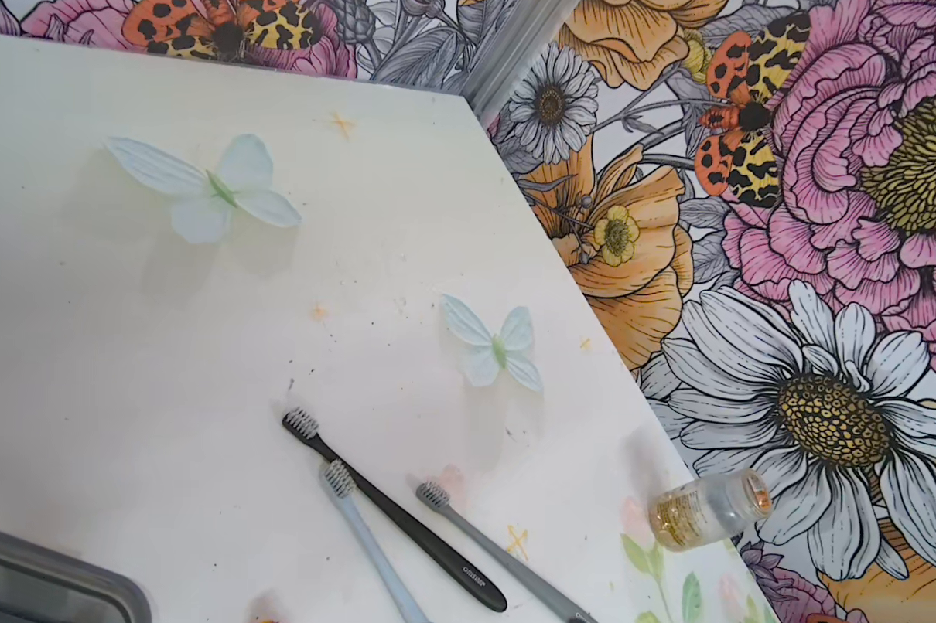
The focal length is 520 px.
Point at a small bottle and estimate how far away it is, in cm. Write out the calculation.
Pixel: (719, 505)
Endpoints: (652, 528), (767, 490)
Apparent span = sqrt((767 - 652)**2 + (528 - 490)**2) = 121 px
Actual span ~ 10.2 cm
Distance from the camera = focal length * actual span / apparent span = 520 * 10.2 / 121 = 43.8 cm
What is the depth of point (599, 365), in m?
0.55
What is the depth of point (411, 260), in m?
0.45
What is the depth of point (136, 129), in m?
0.35
